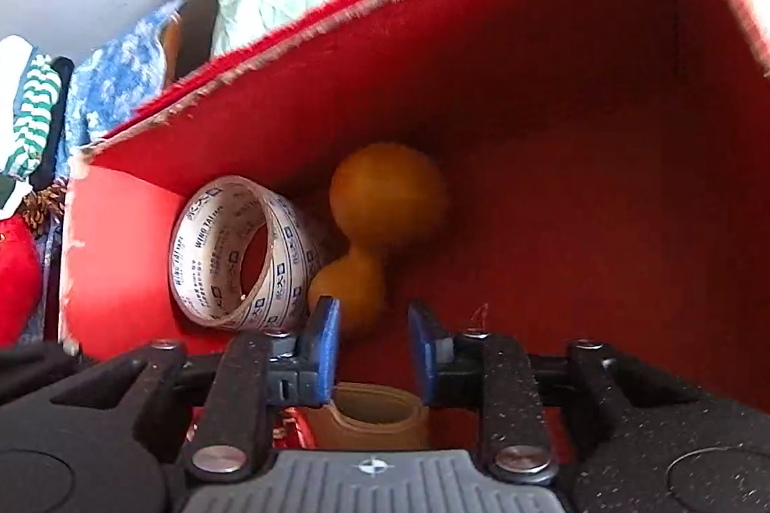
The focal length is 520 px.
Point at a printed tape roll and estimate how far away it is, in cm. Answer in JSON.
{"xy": [221, 218], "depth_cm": 31.0}
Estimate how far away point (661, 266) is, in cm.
20.6
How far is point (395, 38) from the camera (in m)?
0.196
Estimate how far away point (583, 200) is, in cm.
23.6
